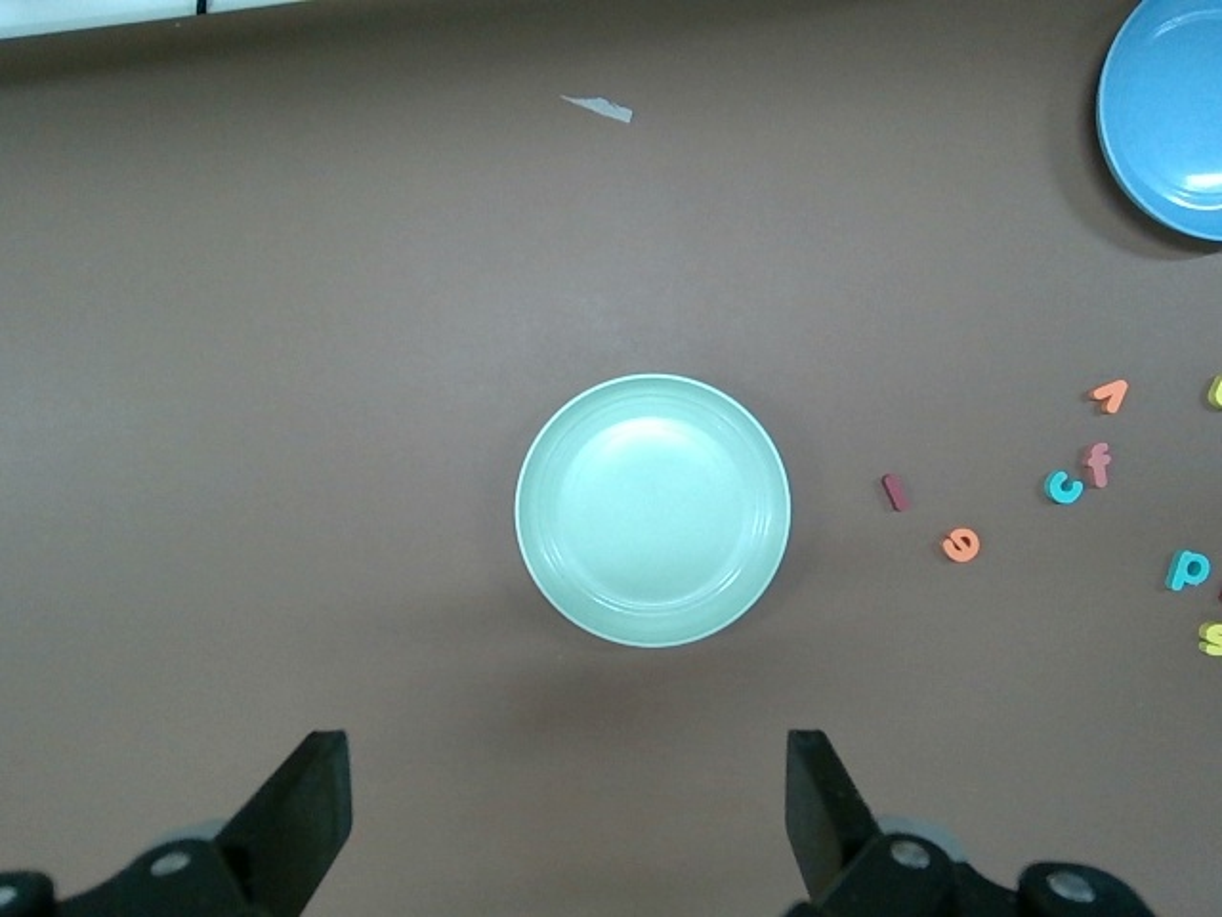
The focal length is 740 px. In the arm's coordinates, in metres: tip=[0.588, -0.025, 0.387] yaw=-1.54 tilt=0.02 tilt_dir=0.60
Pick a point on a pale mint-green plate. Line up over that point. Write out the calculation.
Pale mint-green plate: pixel (652, 507)
Where the gripper would land: (609, 512)
Gap right in the picture ≈ 0.032 m
Gap up in the picture ≈ 0.004 m
Picture right, in the arm's axes = (cos(yaw), sin(yaw)) = (cos(-1.54), sin(-1.54)) = (0.031, -1.000)
Picture up, in the arm's axes = (-sin(yaw), cos(yaw)) = (1.000, 0.031)
Move = gap right * picture right + gap up * picture up = 0.032 * (0.031, -1.000) + 0.004 * (1.000, 0.031) = (0.005, -0.032) m
New position = tip + move = (0.588, -0.025) + (0.005, -0.032) = (0.593, -0.057) m
Length of the move = sqrt(0.005^2 + (-0.032)^2) = 0.032 m
Lined up before the move (within 0.02 m)? 0.032 >= 0.02, so no
